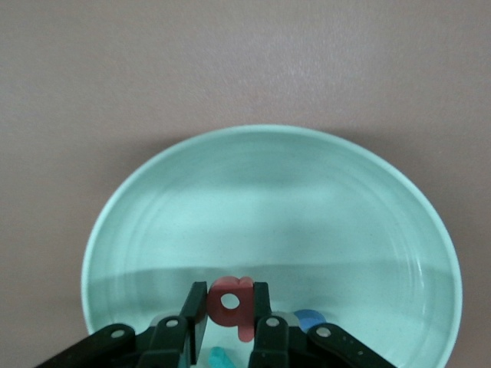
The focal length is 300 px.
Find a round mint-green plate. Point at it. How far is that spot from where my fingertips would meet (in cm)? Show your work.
Where the fingertips would meet: at (229, 299), depth ~ 16.4 cm
Round mint-green plate: at (294, 208), depth ~ 16.2 cm
Ahead = object depth - fingertip depth = 16.2 - 16.4 = -0.2 cm
Right of the fingertips ~ 3.5 cm
Down from the fingertips ~ -5.1 cm
Total distance = sqrt(ahead**2 + right**2 + down**2) = sqrt((-0.2)**2 + 3.5**2 + (-5.1)**2) = 6.2 cm
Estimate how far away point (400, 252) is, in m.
0.16
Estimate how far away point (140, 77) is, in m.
0.15
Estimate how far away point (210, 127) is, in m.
0.16
